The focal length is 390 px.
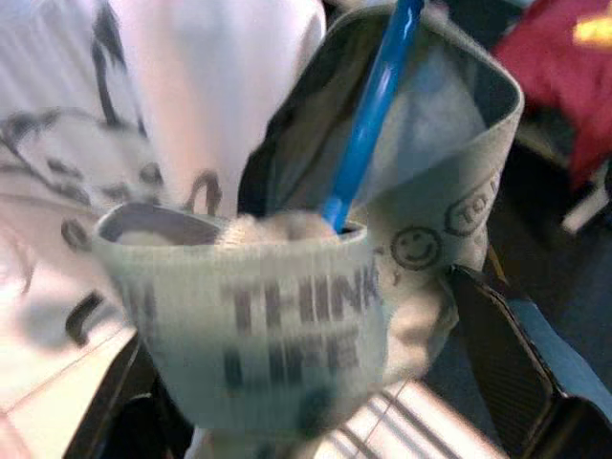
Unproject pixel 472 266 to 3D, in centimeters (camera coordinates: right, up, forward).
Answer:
(4.9, -1.2, 11.1)

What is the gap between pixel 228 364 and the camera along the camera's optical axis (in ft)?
0.20

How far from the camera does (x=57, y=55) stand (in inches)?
9.93

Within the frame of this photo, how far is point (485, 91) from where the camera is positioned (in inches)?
3.87

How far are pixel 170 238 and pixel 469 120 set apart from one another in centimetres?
8.0

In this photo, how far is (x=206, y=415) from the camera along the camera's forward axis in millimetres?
65

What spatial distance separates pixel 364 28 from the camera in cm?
10.7

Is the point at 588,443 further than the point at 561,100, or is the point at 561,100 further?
the point at 561,100

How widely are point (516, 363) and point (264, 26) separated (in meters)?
0.20

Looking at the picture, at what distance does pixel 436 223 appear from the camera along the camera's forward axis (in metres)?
0.10

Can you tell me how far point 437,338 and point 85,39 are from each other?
0.845 feet

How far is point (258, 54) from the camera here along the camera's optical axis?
224 millimetres

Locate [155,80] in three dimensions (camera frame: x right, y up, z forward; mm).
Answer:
(-95, 92, 247)

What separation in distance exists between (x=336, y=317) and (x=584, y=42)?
3.893 ft

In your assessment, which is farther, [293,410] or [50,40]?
[50,40]

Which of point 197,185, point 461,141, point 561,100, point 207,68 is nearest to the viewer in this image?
point 461,141

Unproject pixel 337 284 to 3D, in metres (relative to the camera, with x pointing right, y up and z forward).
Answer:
(0.005, -0.010, 0.062)

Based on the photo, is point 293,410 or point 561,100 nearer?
point 293,410

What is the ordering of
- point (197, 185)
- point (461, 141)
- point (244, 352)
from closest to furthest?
point (244, 352), point (461, 141), point (197, 185)

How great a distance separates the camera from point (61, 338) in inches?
34.35

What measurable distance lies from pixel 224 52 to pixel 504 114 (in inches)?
7.08

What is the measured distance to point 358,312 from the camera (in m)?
0.07

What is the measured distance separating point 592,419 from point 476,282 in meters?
0.04
